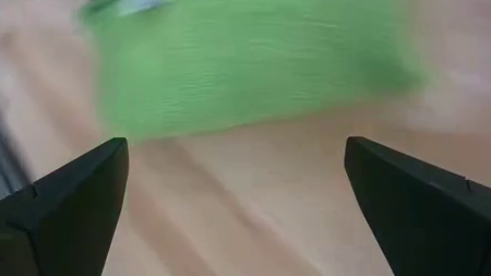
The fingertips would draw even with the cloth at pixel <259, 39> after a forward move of 5.9 cm.
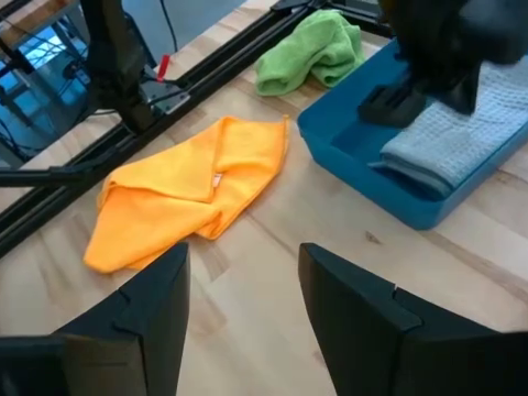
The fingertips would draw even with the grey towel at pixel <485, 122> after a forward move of 27.8 cm.
